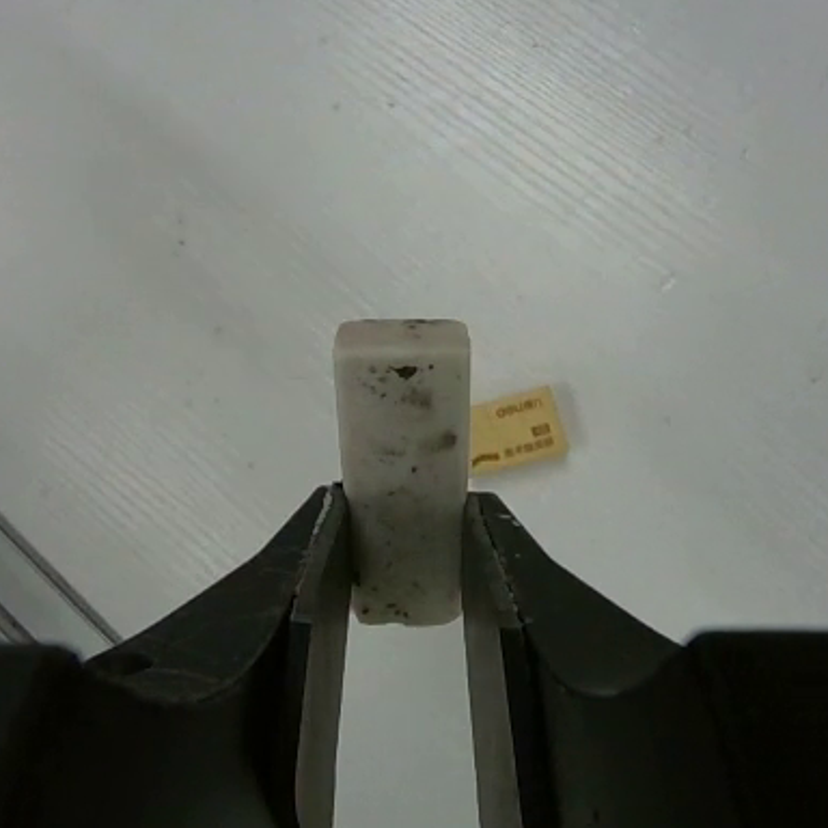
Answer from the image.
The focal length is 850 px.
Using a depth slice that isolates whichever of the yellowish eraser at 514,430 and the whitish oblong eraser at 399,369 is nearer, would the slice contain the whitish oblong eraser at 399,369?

Yes.

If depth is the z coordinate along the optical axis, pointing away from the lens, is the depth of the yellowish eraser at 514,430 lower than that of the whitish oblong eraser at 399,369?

No.

